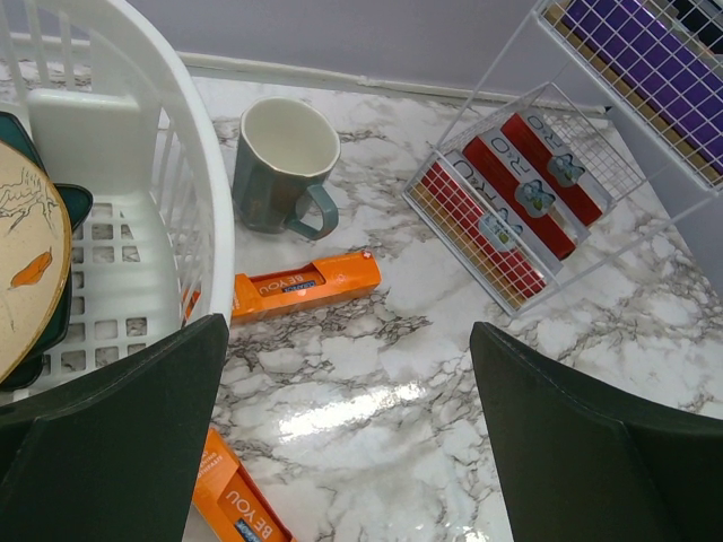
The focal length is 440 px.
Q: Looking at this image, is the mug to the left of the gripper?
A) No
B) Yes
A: B)
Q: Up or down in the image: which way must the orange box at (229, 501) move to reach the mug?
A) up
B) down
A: A)
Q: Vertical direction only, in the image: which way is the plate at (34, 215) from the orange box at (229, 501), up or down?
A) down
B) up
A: B)
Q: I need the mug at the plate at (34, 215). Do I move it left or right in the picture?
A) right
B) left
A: B)
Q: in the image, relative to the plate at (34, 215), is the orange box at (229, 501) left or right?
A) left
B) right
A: B)
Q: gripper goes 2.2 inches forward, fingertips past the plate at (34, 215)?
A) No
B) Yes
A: A)
